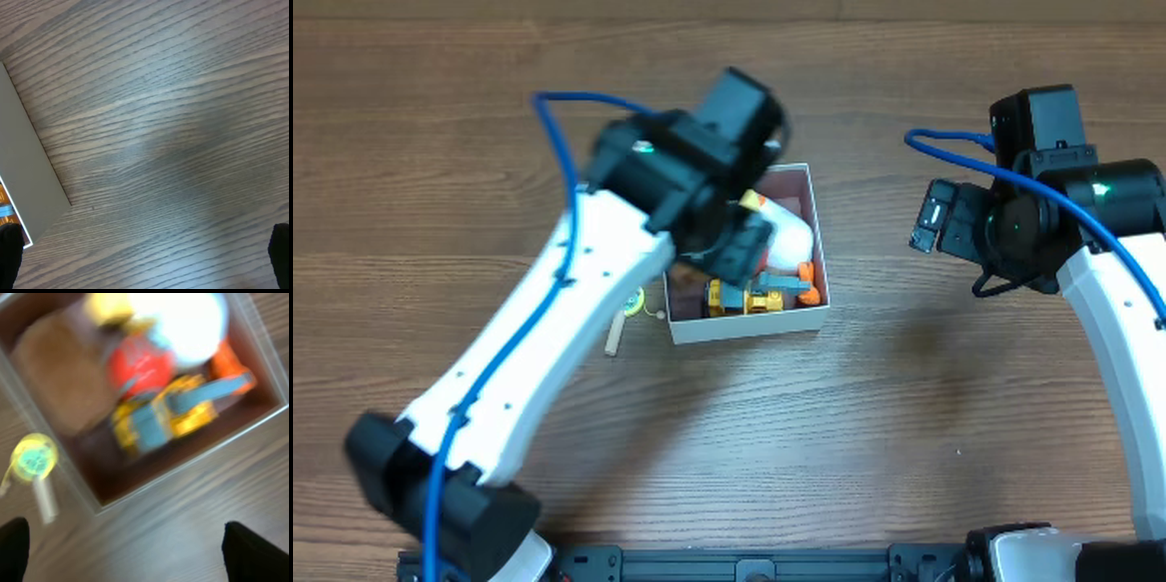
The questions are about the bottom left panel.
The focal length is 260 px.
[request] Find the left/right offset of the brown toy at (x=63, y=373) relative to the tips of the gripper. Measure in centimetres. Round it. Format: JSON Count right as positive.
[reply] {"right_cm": -5}
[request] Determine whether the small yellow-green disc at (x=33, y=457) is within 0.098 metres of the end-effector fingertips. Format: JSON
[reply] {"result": false}
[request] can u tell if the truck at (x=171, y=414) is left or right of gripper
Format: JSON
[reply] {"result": "right"}
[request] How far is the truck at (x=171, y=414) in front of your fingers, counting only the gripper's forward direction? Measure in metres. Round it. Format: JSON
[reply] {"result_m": 0.15}
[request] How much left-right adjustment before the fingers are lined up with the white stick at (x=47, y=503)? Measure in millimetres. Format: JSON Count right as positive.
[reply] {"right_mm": -102}
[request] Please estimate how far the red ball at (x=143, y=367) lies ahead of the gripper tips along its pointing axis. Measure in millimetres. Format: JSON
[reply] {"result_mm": 149}
